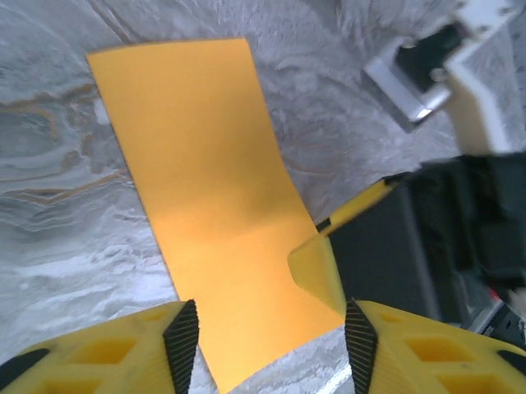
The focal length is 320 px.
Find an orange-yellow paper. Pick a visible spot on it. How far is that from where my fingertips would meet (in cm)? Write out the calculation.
Where the fingertips would meet: at (271, 318), depth ≈ 9.3 cm
Orange-yellow paper: at (227, 213), depth ≈ 19.1 cm
Forward = object depth - fingertip depth = 19.1 - 9.3 = 9.8 cm
Right of the fingertips ≈ -2.5 cm
Down from the fingertips ≈ -2.5 cm
Total distance = √(forward² + right² + down²) = √(9.8² + (-2.5)² + (-2.5)²) = 10.4 cm
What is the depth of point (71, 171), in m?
0.146
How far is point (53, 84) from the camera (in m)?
0.143
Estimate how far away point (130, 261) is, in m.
0.159
